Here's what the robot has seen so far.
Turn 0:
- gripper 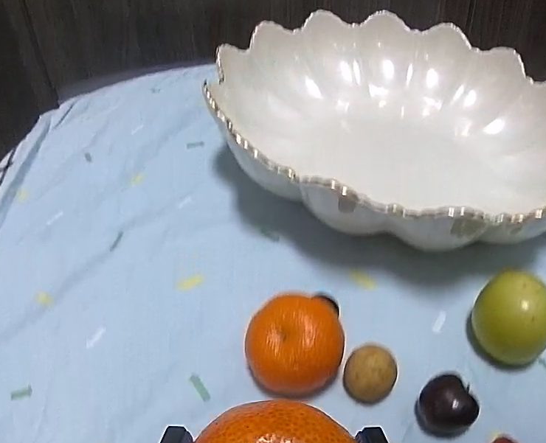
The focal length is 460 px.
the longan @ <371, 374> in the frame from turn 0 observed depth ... 19.7 centimeters.
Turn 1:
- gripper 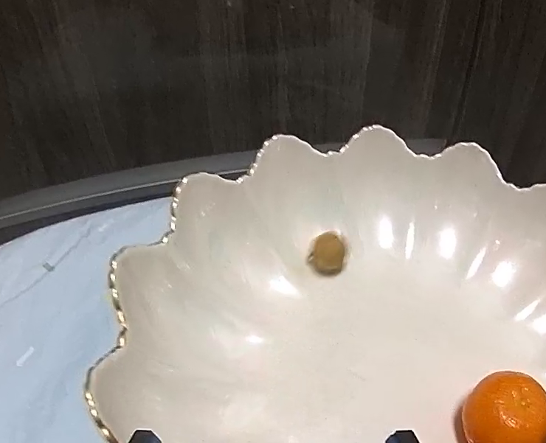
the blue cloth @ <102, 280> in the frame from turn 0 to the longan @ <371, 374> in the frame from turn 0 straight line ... 16.6 centimeters.
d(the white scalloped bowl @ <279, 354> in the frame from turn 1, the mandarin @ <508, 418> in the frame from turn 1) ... 12.0 centimeters.
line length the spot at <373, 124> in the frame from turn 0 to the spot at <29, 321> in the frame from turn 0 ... 29.6 centimeters.
